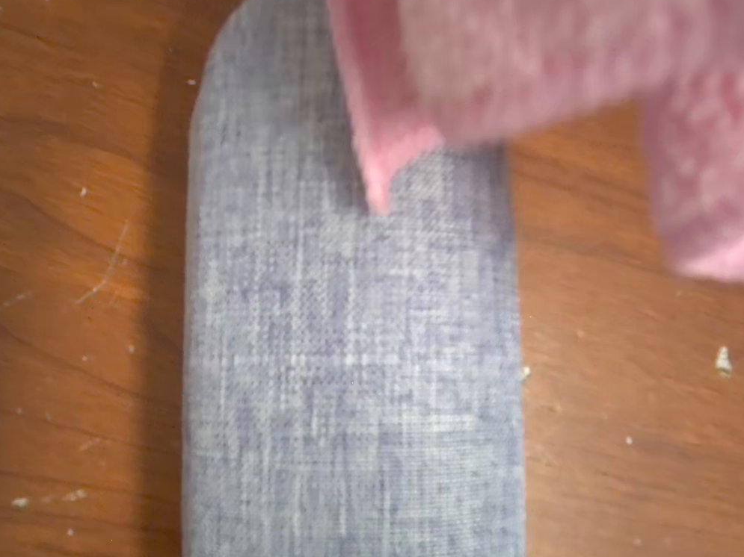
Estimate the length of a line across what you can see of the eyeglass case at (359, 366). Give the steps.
Physical size ≈ 5.7 cm
Edges: (184, 366), (517, 366)
Size in the image = 517 - 184 = 333 px
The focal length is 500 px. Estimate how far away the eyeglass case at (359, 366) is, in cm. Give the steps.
Distance from the camera = focal length · physical size / size in the image = 500 · 5.7 / 333 = 8.6 cm
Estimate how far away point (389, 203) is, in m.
0.08
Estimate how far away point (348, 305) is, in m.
0.08
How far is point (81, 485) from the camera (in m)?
0.11
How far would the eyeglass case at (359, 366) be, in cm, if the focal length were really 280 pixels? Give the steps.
Distance from the camera = focal length · physical size / size in the image = 280 · 5.7 / 333 = 4.8 cm
